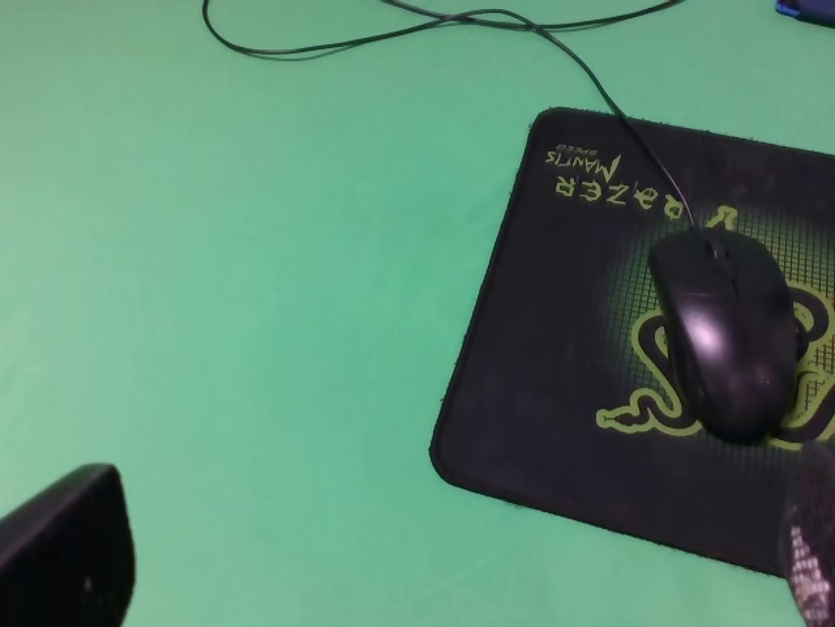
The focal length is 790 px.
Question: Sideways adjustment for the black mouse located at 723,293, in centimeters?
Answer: 13.7 right

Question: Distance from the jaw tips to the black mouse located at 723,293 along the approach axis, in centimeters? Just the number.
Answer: 24.2

